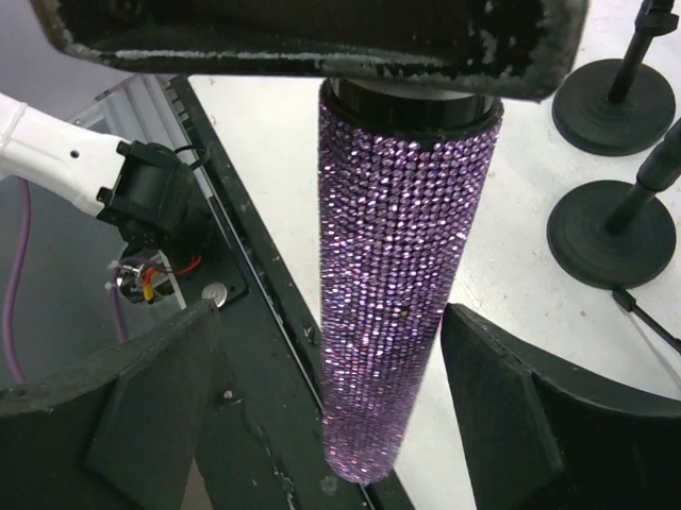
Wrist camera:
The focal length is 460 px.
> In terms of depth, which comes first from the camera: the spot at x=310, y=270 or the spot at x=159, y=226?
spot at x=159, y=226
> closer one? the spot at x=178, y=82 / the spot at x=334, y=61
spot at x=334, y=61
> Range to the spot at x=198, y=355 (cm)? Round it. Number only.
12
> Depth reading at the spot at x=349, y=63 (cm)? Round it. Number only.
7
> i need the depth for the spot at x=638, y=344
[cm] Round it. Number only.
41
